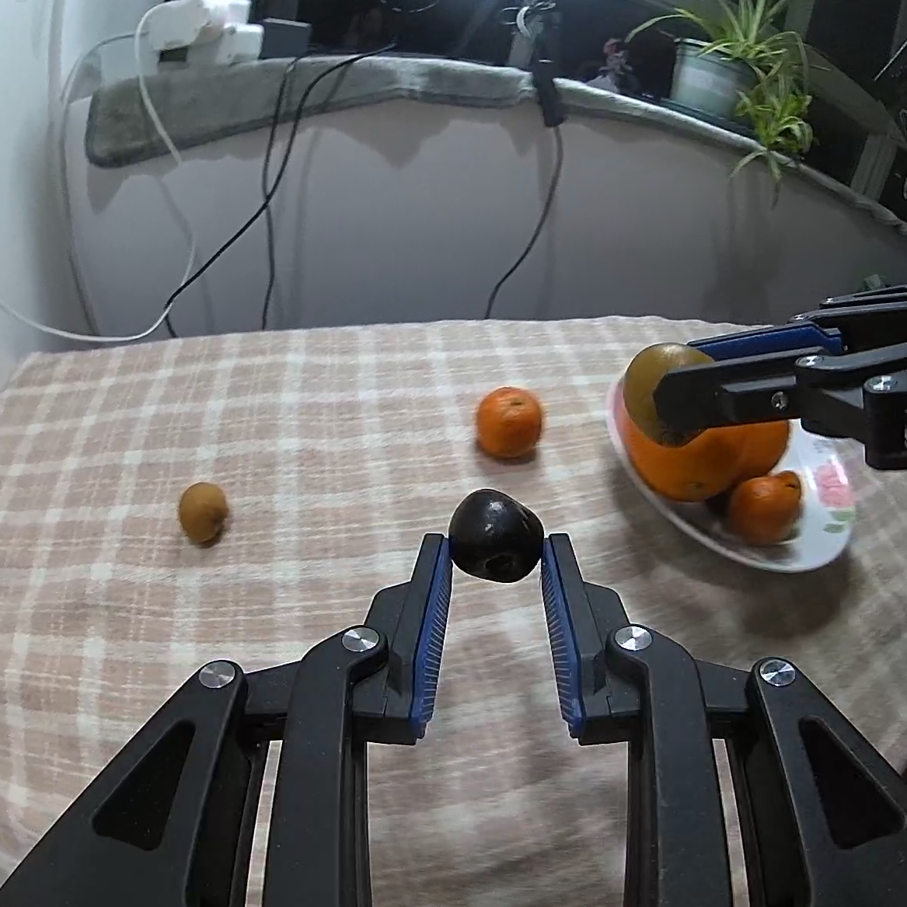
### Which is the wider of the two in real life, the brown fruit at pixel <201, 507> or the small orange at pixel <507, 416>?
The small orange

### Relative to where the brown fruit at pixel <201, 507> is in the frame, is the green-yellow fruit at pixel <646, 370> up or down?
Up

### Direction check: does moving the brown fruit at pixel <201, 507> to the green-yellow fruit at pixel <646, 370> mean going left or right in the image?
Right

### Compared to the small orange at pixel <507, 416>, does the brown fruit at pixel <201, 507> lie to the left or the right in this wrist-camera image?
Left

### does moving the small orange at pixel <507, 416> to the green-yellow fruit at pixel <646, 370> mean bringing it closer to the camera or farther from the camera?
Closer

